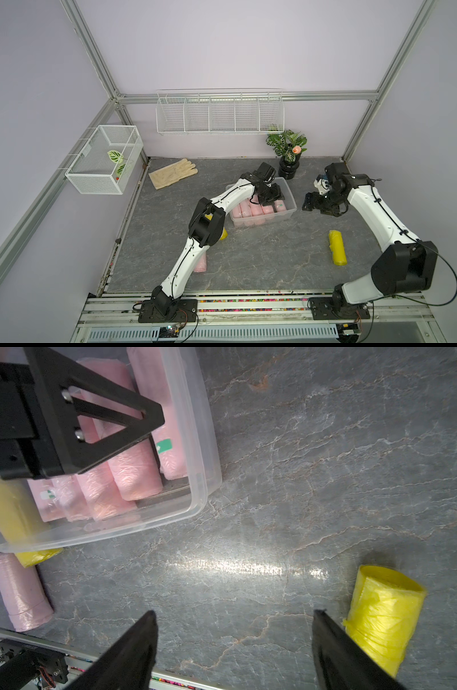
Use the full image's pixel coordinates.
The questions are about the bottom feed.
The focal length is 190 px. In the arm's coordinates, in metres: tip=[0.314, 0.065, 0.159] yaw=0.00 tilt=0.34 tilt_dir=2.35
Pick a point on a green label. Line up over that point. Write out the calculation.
Green label: pixel (163, 446)
Where the gripper would land: (262, 531)
Gap right in the picture: about -0.094 m
Gap up in the picture: about 0.089 m
Picture right, in the arm's axes = (cos(yaw), sin(yaw)) = (cos(0.00), sin(0.00)) = (1.000, 0.000)
Picture up, in the arm's axes = (-sin(yaw), cos(yaw)) = (0.000, 1.000)
Move = gap right * picture right + gap up * picture up = -0.094 * (1.000, 0.000) + 0.089 * (0.000, 1.000) = (-0.094, 0.089) m
Target = tip + move = (0.314, 0.065) + (-0.094, 0.089) = (0.220, 0.154) m
Length of the move = sqrt((-0.094)^2 + 0.089^2) = 0.129 m
Already lined up (within 0.02 m)? 0.129 >= 0.02, so no
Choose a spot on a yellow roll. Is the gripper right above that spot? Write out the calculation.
Yellow roll: pixel (381, 614)
Where the gripper would land: (262, 531)
Gap right in the picture: about 0.115 m
Gap up in the picture: about -0.051 m
Picture right, in the arm's axes = (cos(yaw), sin(yaw)) = (cos(0.00), sin(0.00)) = (1.000, 0.000)
Picture up, in the arm's axes = (-sin(yaw), cos(yaw)) = (0.000, 1.000)
Move = gap right * picture right + gap up * picture up = 0.115 * (1.000, 0.000) + (-0.051) * (0.000, 1.000) = (0.115, -0.051) m
Target = tip + move = (0.314, 0.065) + (0.115, -0.051) = (0.429, 0.014) m
Length of the move = sqrt(0.115^2 + (-0.051)^2) = 0.126 m
Lined up (within 0.02 m)? 0.126 >= 0.02, so no
